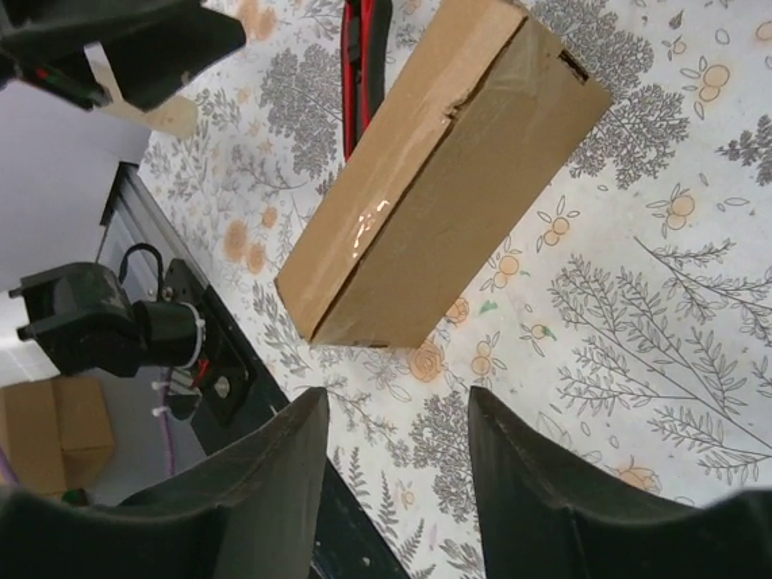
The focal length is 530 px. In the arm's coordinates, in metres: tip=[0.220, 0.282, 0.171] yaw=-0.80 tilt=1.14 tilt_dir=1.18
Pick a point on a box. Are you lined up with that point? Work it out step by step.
Box: pixel (491, 104)
Where the gripper would land, going straight down: (607, 397)
Gap right in the picture ≈ -0.012 m
Gap up in the picture ≈ 0.124 m
Picture right, in the arm's axes = (cos(yaw), sin(yaw)) = (cos(-0.80), sin(-0.80)) = (0.697, -0.717)
Picture up, in the arm's axes = (-sin(yaw), cos(yaw)) = (0.717, 0.697)
Move = gap right × picture right + gap up × picture up = -0.012 × (0.697, -0.717) + 0.124 × (0.717, 0.697) = (0.081, 0.095) m
New position = tip + move = (0.220, 0.282) + (0.081, 0.095) = (0.301, 0.377) m
Length of the move = √(0.081² + 0.095²) = 0.125 m
Lined up (within 0.02 m)? 0.125 ≥ 0.02, so no
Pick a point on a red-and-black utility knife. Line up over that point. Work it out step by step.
Red-and-black utility knife: pixel (371, 61)
Where the gripper would land, going straight down: (607, 397)
Gap right in the picture ≈ -0.148 m
Gap up in the picture ≈ 0.235 m
Picture right, in the arm's axes = (cos(yaw), sin(yaw)) = (cos(-0.80), sin(-0.80)) = (0.697, -0.717)
Picture up, in the arm's axes = (-sin(yaw), cos(yaw)) = (0.717, 0.697)
Move = gap right × picture right + gap up × picture up = -0.148 × (0.697, -0.717) + 0.235 × (0.717, 0.697) = (0.065, 0.270) m
New position = tip + move = (0.220, 0.282) + (0.065, 0.270) = (0.285, 0.552) m
Length of the move = √(0.065² + 0.270²) = 0.278 m
Lined up before moving (within 0.02 m)? 0.278 ≥ 0.02, so no
